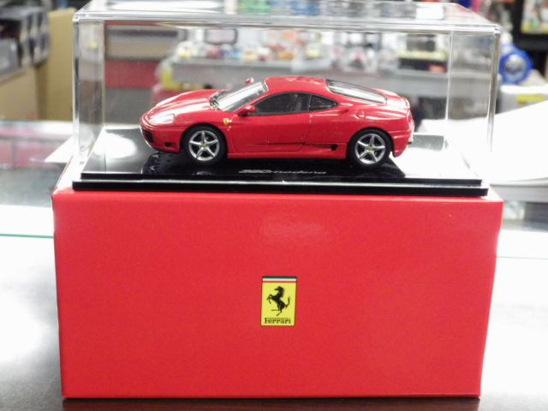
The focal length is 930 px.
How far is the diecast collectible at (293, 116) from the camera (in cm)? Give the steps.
Opposite edges: (140, 119), (413, 124)
Real size ~ 10.5 cm
Size in pixels = sqrt((413 - 140)**2 + (124 - 119)**2) = 273 px
Depth = focal length * real size / size in pixels = 930 * 10.5 / 273 = 35.8 cm
